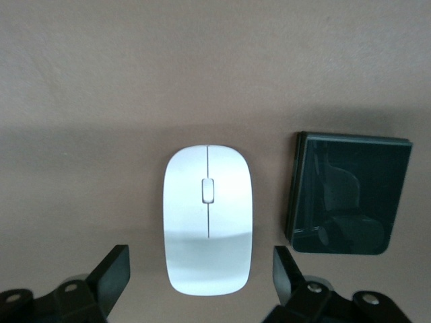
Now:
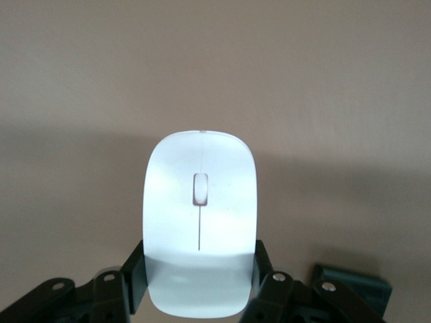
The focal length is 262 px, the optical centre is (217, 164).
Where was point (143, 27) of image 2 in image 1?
out of view
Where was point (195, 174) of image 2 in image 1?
moved
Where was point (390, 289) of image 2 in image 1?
[408, 146]
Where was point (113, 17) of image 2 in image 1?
out of view
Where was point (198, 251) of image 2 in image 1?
moved
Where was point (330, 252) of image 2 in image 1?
[316, 114]
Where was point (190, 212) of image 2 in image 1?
moved
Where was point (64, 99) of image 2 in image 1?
out of view
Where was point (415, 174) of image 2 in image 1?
out of view
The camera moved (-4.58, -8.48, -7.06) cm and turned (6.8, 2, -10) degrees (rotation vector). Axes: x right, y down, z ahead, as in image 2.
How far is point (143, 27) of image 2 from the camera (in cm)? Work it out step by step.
In image 1: out of view, so can't triangulate
Depth ≈ 21.6 cm
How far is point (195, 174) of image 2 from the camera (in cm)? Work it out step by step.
In image 1: it moved, so can't triangulate
Depth ≈ 13.3 cm
